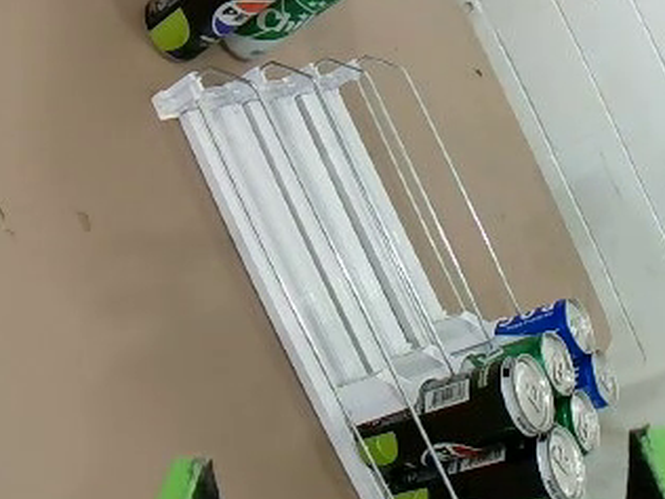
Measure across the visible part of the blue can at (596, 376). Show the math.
Real span ≈ 4.6 cm
Edge pixels: (594, 352), (599, 407)
Span in pixels = √((599 - 594)² + (407 - 352)²) = 55 px
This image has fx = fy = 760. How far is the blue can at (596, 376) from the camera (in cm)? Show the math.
Depth = focal length × real span / span in pixels = 760 × 4.6 / 55 = 63.6 cm
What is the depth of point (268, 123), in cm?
58.7
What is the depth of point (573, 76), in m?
2.074
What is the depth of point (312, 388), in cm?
51.9
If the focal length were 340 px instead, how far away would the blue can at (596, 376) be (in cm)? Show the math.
Depth = focal length × real span / span in pixels = 340 × 4.6 / 55 = 28.4 cm
